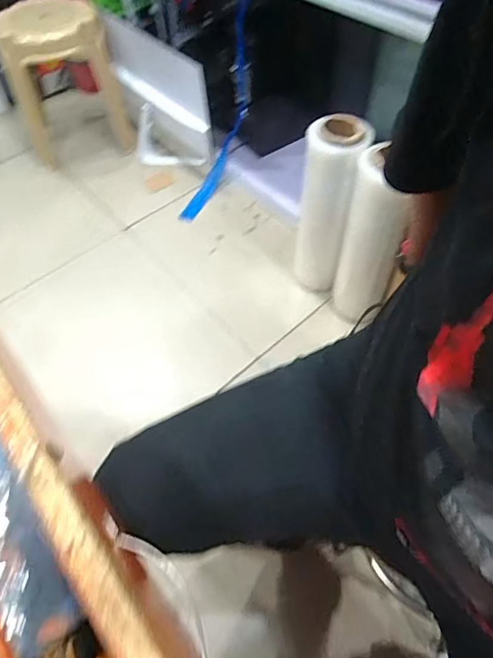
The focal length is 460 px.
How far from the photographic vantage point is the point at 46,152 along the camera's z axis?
1.607 meters

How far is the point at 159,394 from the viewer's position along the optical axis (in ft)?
3.671

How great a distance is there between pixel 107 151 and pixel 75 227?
1.569 ft

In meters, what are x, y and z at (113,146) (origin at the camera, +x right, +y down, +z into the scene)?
(-0.533, -0.727, 1.729)

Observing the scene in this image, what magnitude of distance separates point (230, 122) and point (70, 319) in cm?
87.6

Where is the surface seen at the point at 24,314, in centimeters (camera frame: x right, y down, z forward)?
(-60.7, -4.4, 124.5)

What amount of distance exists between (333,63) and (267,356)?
1.011 meters

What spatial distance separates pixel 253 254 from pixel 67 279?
0.548 meters

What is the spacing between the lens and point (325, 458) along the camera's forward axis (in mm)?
499

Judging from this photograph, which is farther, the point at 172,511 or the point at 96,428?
the point at 96,428

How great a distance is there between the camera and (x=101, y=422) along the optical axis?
3.466 ft

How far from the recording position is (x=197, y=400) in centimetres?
112.4

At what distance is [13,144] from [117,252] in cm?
76.2

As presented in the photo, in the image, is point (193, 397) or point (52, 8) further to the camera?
point (52, 8)

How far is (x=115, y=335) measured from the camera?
121.5cm

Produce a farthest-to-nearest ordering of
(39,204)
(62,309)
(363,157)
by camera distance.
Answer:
(39,204)
(62,309)
(363,157)

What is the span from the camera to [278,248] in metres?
1.365

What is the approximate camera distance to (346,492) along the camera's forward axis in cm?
48.9

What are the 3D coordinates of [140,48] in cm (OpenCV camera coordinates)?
(-32.5, -85.1, 128.0)

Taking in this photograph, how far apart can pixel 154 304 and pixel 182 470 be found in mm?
802

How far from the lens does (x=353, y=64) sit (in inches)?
57.87

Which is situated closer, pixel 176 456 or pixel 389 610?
pixel 176 456

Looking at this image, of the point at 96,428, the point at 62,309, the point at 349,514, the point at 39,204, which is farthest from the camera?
the point at 39,204
